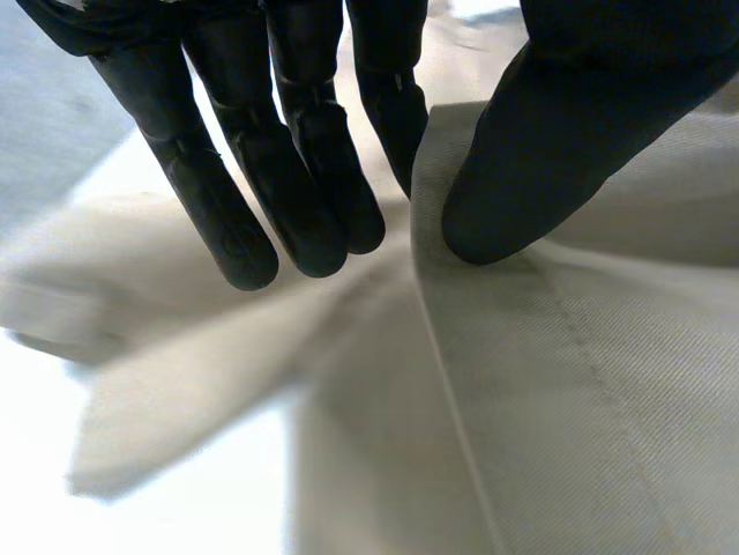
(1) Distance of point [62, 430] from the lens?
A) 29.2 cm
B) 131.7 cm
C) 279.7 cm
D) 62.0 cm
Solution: A)
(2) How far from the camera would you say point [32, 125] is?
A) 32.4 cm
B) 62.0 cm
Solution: B)
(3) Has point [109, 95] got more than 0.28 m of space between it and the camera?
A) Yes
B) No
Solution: A)
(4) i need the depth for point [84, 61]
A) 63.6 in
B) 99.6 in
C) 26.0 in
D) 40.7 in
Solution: C)
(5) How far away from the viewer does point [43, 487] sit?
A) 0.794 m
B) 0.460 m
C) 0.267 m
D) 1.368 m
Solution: C)
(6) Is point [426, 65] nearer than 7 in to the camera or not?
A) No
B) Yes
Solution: A)
